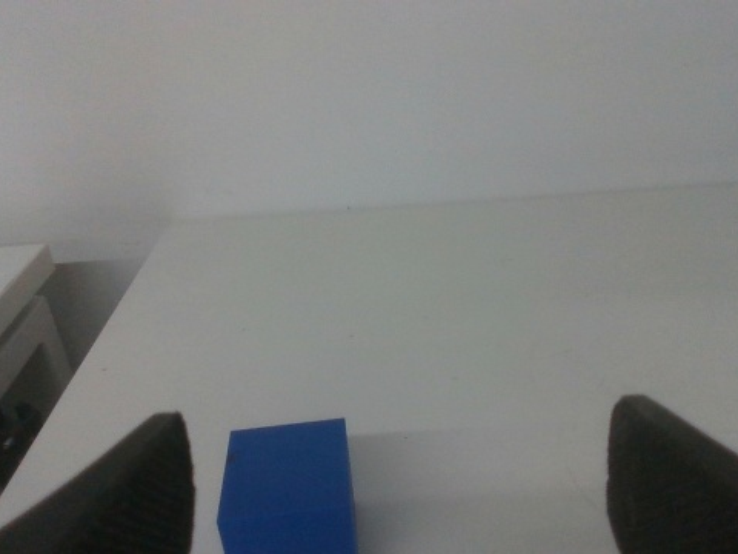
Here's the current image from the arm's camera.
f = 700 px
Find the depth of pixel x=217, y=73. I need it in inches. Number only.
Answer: 23.7
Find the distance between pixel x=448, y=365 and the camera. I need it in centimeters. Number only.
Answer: 43.1
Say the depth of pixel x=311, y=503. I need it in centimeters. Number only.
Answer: 27.1
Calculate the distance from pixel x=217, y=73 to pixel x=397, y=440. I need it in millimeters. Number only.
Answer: 377
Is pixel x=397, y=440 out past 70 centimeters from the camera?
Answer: No
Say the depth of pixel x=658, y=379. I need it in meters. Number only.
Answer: 0.399
